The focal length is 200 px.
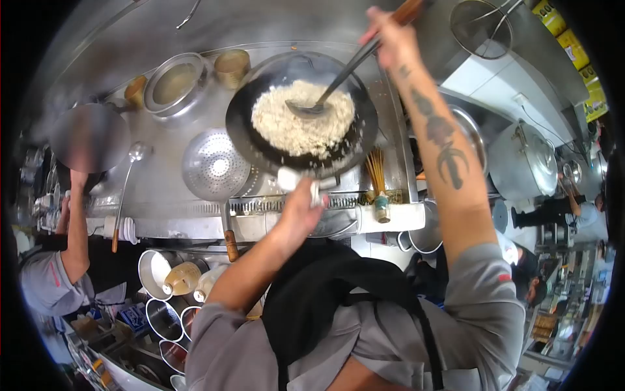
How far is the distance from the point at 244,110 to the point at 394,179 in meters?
0.637

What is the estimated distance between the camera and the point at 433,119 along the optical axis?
0.772ft

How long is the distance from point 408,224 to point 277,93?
0.646m

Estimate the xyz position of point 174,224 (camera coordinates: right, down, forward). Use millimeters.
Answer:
(-525, 96, 609)

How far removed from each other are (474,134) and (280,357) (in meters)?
0.933

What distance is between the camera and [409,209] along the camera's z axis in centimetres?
69.5

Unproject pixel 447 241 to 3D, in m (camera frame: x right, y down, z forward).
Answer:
(0.205, 0.065, 0.253)

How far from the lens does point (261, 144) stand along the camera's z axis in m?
0.556

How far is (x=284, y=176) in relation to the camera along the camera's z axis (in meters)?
0.423

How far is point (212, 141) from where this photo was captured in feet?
2.102

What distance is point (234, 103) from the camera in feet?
1.629

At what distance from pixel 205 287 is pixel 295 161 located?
425 mm

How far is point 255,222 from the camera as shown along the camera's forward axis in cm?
63.4

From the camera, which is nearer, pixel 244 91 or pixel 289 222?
pixel 289 222

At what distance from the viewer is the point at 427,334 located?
167 millimetres

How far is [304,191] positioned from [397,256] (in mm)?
1323

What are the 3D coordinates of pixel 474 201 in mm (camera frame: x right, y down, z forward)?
(233, 4, 222)

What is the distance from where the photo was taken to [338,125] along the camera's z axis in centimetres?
60.2

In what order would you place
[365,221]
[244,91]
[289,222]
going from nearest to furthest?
[289,222] → [244,91] → [365,221]

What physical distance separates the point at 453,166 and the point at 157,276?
0.942 m

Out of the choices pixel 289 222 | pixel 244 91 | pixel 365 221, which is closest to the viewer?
pixel 289 222
